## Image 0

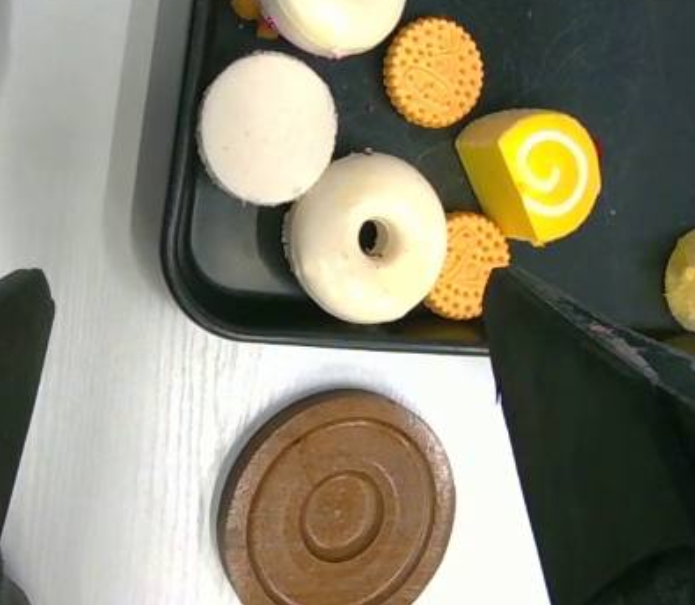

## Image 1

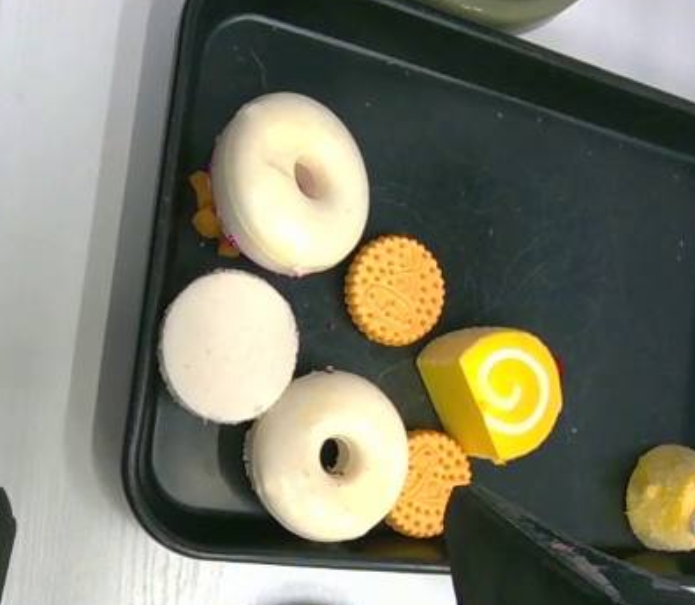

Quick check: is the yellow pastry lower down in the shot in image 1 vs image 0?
Yes.

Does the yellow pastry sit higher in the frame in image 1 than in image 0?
No.

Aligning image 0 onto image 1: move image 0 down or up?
Down.

